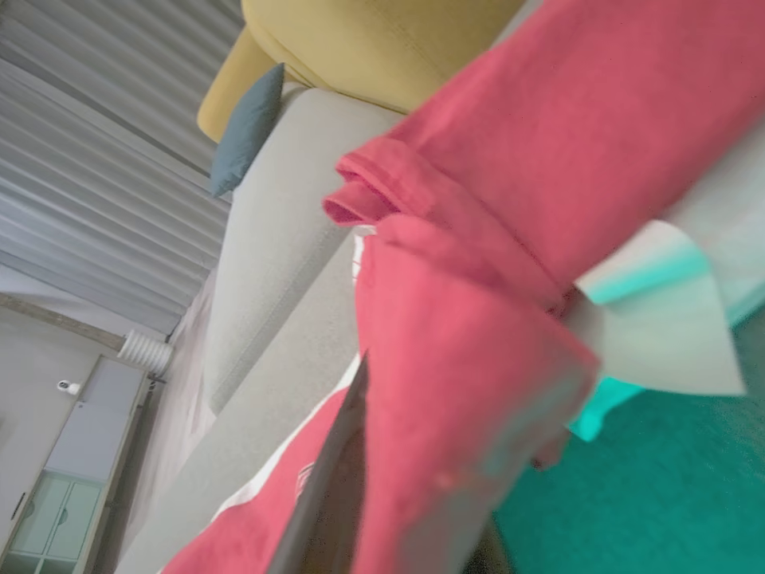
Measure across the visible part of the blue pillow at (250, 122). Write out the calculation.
Physical span ≈ 60.8 cm
Opposite edges: (210, 190), (284, 66)
Span in pixels = √((284 − 210)² + (190 − 66)²) = 144 px
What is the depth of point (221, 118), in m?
2.450
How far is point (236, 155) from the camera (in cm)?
145.7
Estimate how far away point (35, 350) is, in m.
2.808
